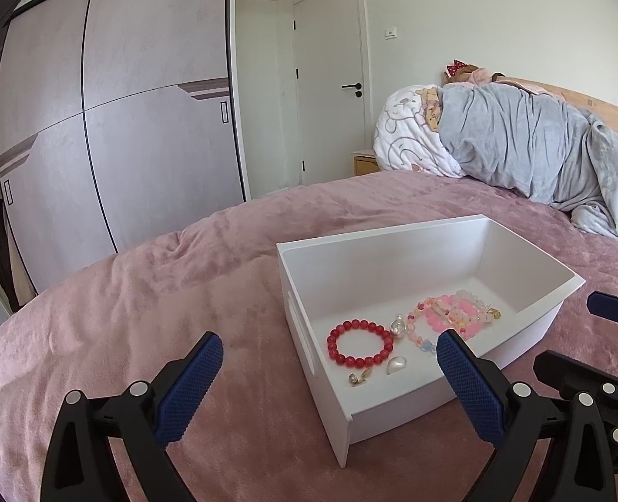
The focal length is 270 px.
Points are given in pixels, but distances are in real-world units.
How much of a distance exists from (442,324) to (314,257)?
17.0 centimetres

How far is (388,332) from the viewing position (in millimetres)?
274

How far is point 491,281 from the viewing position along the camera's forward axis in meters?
0.318

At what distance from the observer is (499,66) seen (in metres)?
0.903

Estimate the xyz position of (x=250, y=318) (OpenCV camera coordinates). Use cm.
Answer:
(-6.7, 7.6, 29.5)

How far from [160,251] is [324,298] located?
12.42 inches

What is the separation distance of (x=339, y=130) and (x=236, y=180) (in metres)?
0.979

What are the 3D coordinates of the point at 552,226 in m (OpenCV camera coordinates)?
(0.637, -0.072, 0.486)

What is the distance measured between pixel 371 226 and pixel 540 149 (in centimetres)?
69.6

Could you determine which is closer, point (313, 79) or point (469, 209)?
point (469, 209)

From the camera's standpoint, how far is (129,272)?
0.369 metres

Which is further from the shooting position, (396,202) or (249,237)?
(396,202)

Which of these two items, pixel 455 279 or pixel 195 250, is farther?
pixel 195 250

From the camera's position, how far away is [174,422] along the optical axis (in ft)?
0.207

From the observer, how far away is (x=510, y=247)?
0.277 metres

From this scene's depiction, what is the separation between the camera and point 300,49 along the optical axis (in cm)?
196.9

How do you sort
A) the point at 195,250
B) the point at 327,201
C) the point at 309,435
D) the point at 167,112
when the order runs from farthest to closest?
the point at 167,112 → the point at 327,201 → the point at 195,250 → the point at 309,435

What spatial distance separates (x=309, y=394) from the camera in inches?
8.20

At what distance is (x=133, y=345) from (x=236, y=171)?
1548 millimetres

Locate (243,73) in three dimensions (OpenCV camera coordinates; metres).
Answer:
(-0.578, -1.498, 1.854)

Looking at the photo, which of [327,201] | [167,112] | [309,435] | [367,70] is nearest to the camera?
[309,435]

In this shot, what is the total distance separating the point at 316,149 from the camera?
92.83 inches

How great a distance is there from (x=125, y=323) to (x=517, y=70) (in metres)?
1.781
